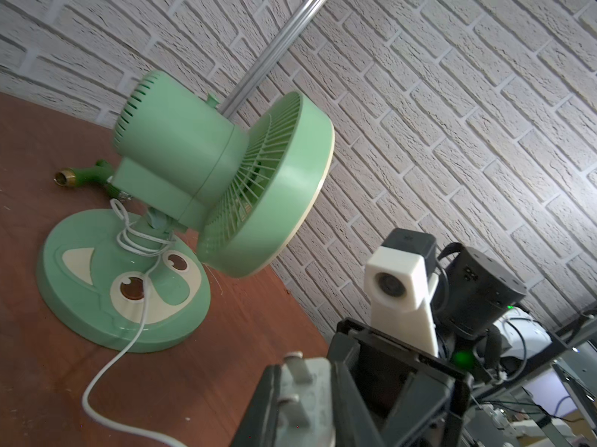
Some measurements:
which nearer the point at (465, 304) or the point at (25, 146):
point at (465, 304)
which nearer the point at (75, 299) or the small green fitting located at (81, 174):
point at (75, 299)
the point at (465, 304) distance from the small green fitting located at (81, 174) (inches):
20.0
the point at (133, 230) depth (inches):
12.6
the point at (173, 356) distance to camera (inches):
12.5
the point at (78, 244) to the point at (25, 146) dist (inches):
7.2
